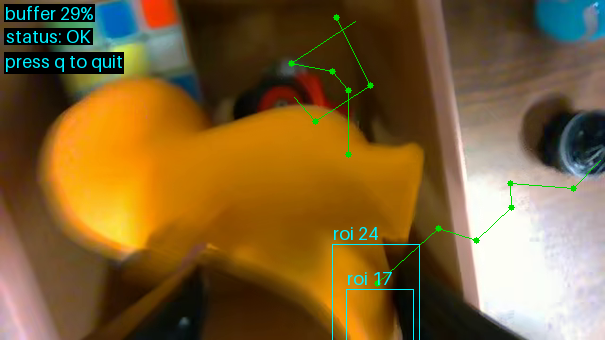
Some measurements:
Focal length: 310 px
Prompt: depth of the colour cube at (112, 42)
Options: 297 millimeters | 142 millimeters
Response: 142 millimeters

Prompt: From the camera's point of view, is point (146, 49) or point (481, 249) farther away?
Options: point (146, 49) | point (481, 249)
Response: point (481, 249)

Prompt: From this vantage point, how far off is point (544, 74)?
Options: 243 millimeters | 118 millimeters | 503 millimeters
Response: 243 millimeters

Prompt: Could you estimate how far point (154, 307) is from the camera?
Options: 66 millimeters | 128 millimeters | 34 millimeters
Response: 66 millimeters

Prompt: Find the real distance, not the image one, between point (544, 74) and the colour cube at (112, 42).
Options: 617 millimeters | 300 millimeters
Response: 300 millimeters

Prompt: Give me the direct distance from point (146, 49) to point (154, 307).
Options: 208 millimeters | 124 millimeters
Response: 124 millimeters

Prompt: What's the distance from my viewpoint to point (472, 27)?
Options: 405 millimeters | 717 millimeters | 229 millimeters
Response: 229 millimeters

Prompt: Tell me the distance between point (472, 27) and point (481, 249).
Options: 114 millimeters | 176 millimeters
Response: 176 millimeters

